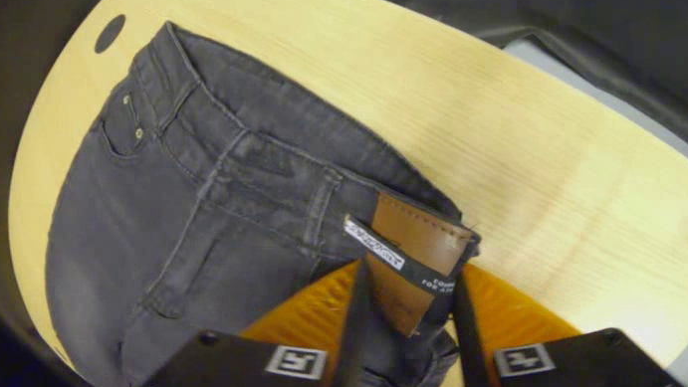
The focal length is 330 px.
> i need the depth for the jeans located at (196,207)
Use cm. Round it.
The range from the camera to the jeans located at (196,207) is 19 cm.
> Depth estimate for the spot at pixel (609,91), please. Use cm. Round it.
The camera's distance to the spot at pixel (609,91) comes out to 81 cm.
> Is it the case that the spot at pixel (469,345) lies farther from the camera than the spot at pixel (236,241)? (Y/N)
N
